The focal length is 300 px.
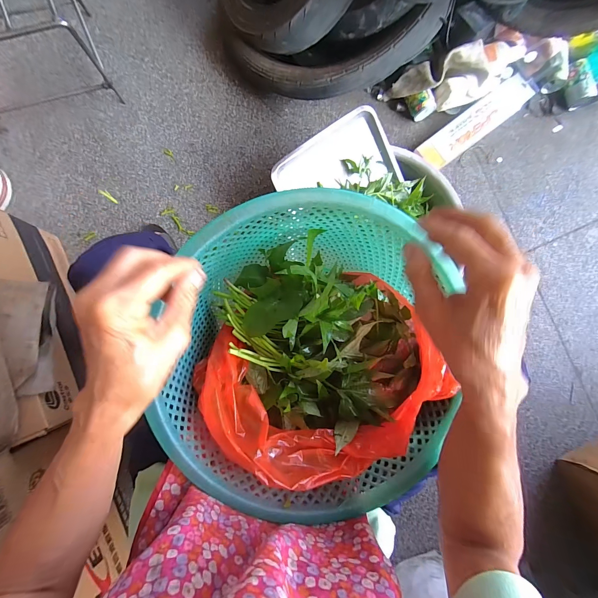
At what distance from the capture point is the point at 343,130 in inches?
25.11

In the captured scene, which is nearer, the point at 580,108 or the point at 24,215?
the point at 24,215

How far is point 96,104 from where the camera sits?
28.62 inches

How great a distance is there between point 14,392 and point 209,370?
1.086 feet

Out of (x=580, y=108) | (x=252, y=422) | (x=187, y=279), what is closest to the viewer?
(x=187, y=279)

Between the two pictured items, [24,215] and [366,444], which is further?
[24,215]

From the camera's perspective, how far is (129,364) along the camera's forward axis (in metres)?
0.202

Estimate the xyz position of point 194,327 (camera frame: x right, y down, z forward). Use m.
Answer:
(-0.133, 0.036, 0.378)

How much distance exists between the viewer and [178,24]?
0.762 m

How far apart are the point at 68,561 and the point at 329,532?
23.3cm

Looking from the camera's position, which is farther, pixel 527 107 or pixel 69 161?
pixel 527 107

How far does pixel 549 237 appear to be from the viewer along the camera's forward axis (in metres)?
0.847

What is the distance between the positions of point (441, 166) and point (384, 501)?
81.5 cm

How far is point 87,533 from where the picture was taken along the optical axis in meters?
0.256

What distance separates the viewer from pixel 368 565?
0.251 metres

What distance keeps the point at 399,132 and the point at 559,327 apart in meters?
0.711

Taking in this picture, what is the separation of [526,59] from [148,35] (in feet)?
3.211

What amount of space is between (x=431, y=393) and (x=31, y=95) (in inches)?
41.24

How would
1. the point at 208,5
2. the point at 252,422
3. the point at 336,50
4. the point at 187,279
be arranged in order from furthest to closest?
the point at 208,5 > the point at 336,50 > the point at 252,422 > the point at 187,279

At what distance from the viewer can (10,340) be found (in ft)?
1.461

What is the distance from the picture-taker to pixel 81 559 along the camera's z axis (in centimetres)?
25.9

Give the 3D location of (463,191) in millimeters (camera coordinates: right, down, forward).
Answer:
(458, -301, 833)

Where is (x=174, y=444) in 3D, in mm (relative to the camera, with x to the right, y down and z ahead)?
(-126, 148, 304)
